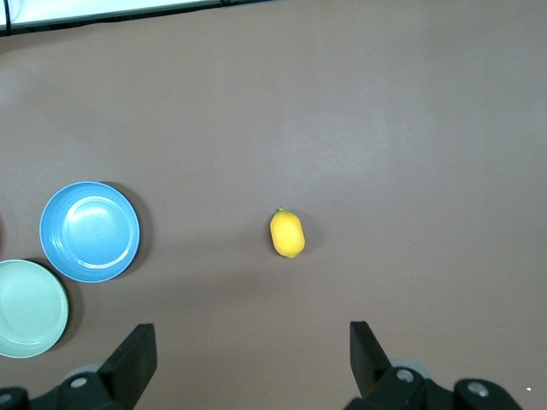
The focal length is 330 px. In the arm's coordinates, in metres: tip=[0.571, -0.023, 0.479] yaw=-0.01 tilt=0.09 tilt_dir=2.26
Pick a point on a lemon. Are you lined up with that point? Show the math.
Lemon: at (285, 226)
Spot straight below the gripper: (281, 229)
Gap right in the image ≈ 0.007 m
Gap up in the image ≈ 0.005 m
Image right, in the arm's axes = (cos(yaw), sin(yaw)) = (cos(-0.01), sin(-0.01)) = (1.000, -0.010)
Image up, in the arm's axes = (-sin(yaw), cos(yaw)) = (0.010, 1.000)
Move = gap right * image right + gap up * image up = 0.007 * (1.000, -0.010) + 0.005 * (0.010, 1.000) = (0.007, 0.005) m
Target = tip + move = (0.571, -0.023) + (0.007, 0.005) = (0.578, -0.018) m
Length of the move = sqrt(0.007^2 + 0.005^2) = 0.009 m
Lined up (within 0.02 m)? 0.009 < 0.02, so yes
